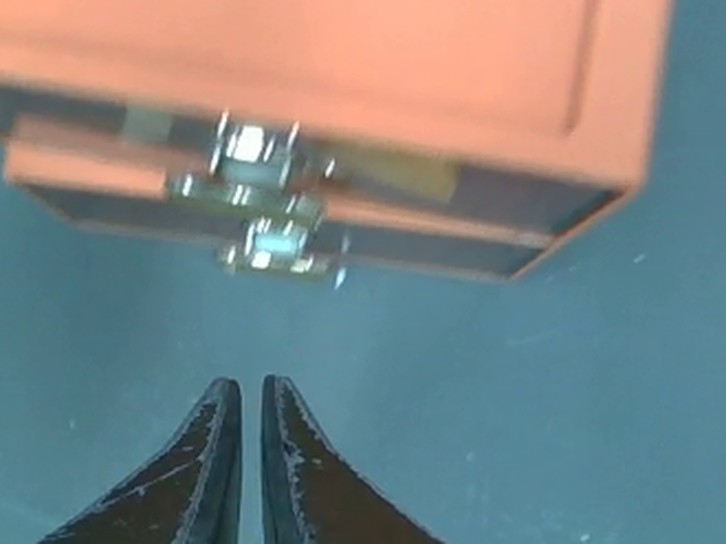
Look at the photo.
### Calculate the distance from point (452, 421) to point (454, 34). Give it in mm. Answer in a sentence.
The vector from point (452, 421) to point (454, 34) has a length of 166mm.

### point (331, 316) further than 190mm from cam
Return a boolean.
true

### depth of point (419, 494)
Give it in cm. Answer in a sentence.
Seen from the camera, point (419, 494) lies at a depth of 30.8cm.

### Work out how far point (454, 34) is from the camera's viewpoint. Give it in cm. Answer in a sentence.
Measured from the camera, point (454, 34) is 18.2cm away.

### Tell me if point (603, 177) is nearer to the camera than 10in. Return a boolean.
true

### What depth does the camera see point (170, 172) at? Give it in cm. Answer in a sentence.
Point (170, 172) appears at a camera distance of 23.5cm.

